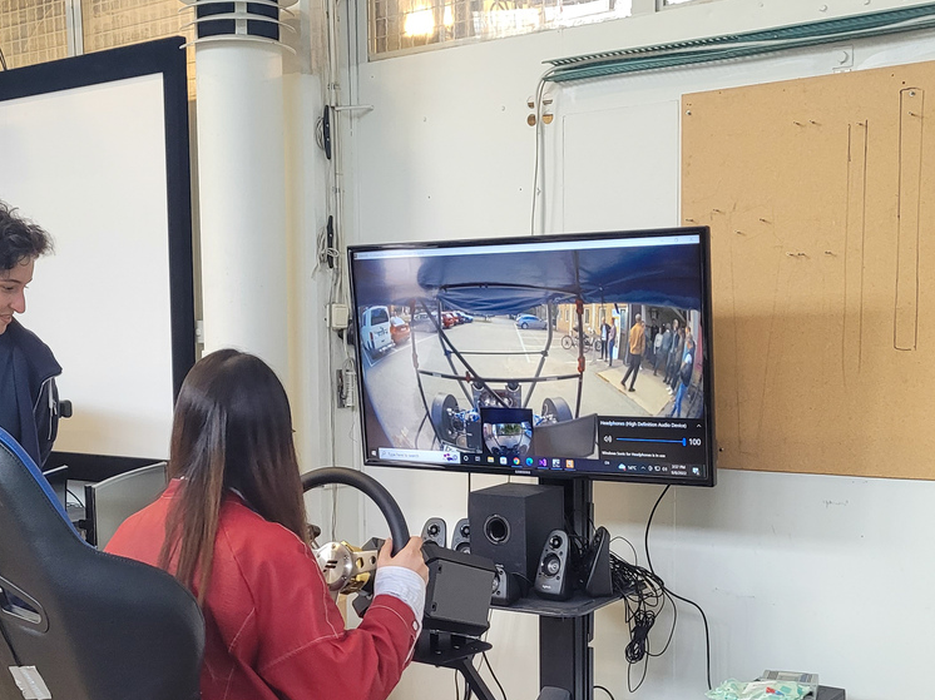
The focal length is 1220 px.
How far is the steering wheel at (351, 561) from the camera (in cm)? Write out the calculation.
Endpoints: (330, 466), (360, 589)
True size: about 19.2 cm
Size in pixels = sqrt((360 - 330)^2 + (589 - 466)^2) = 127 px
Depth = focal length * true size / size in pixels = 1220 * 19.2 / 127 = 184.4 cm
